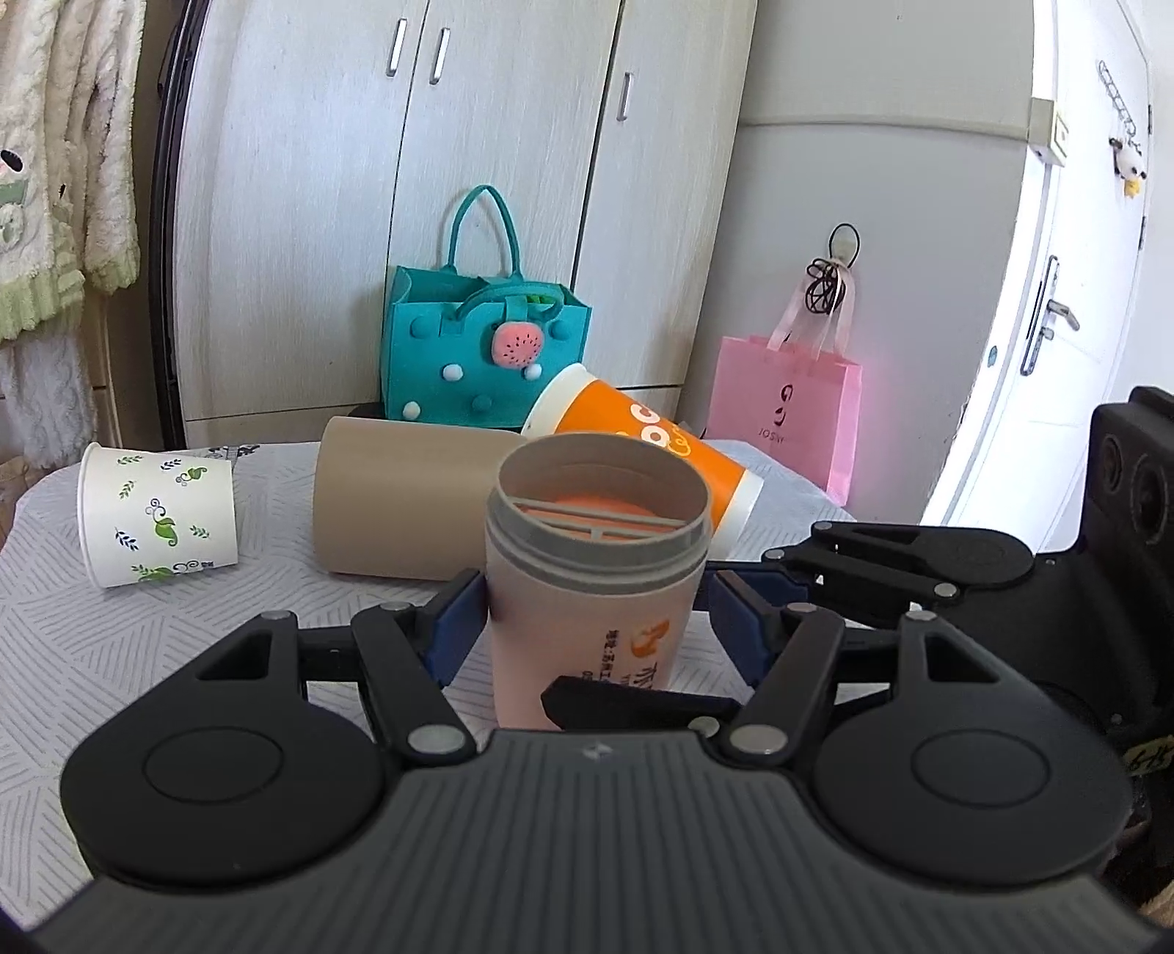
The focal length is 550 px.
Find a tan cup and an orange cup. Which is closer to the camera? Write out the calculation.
Tan cup: at (609, 564), depth ≈ 11.9 cm
Orange cup: at (577, 402), depth ≈ 31.6 cm
Depths: 11.9 < 31.6
Closer to the camera: tan cup
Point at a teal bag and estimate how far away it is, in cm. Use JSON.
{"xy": [470, 352], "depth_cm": 73.1}
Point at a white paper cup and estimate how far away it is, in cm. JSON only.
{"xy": [152, 514], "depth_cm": 18.2}
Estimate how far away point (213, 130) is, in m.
0.540
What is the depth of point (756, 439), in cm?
99.0
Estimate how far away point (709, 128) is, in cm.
98.7
